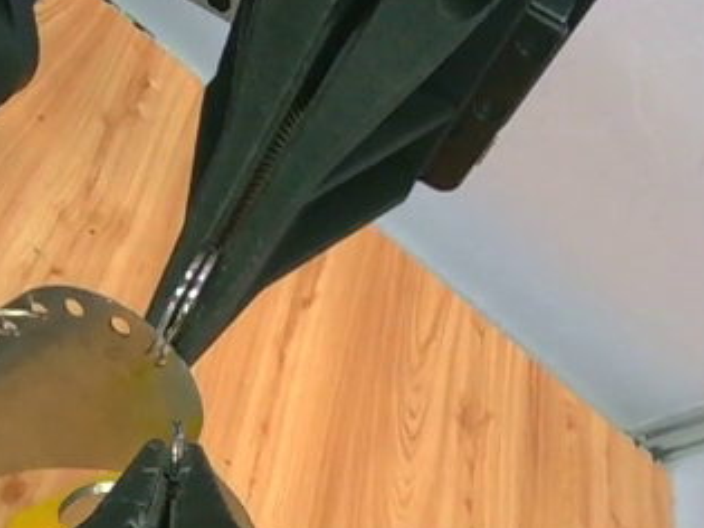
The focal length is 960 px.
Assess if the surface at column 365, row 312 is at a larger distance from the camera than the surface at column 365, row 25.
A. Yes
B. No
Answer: A.
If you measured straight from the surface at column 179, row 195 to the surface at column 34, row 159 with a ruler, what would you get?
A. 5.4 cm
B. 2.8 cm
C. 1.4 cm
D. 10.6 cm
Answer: D.
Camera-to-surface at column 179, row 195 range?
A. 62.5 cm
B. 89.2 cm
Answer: A.
